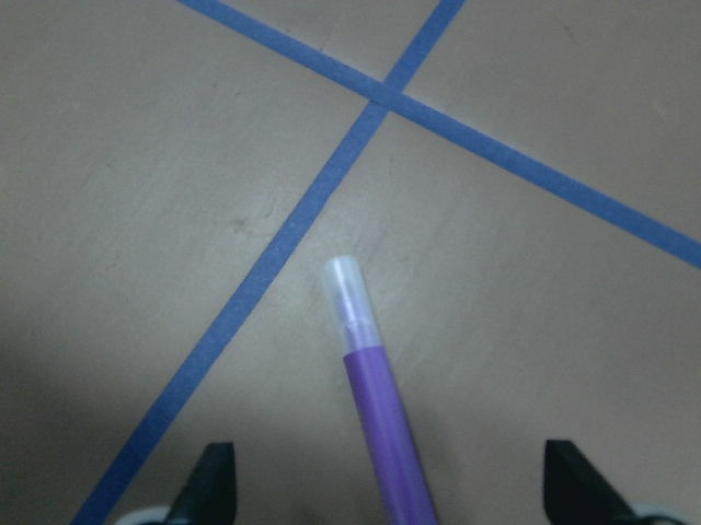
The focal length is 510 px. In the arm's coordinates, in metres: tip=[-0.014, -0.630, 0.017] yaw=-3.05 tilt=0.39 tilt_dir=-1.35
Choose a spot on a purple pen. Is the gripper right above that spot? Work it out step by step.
Purple pen: at (388, 434)
Spot straight below the gripper: (391, 443)
Gap right in the picture ≈ -0.002 m
Gap up in the picture ≈ 0.003 m
Picture right, in the arm's axes = (cos(yaw), sin(yaw)) = (cos(-3.05), sin(-3.05)) = (-0.996, -0.091)
Picture up, in the arm's axes = (-sin(yaw), cos(yaw)) = (0.091, -0.996)
Move = gap right × picture right + gap up × picture up = -0.002 × (-0.996, -0.091) + 0.003 × (0.091, -0.996) = (0.002, -0.003) m
Goal = tip + move = (-0.014, -0.630) + (0.002, -0.003) = (-0.012, -0.633) m
Distance to move = √(0.002² + (-0.003)²) = 0.004 m
Lined up (within 0.02 m)? 0.004 < 0.02, so yes
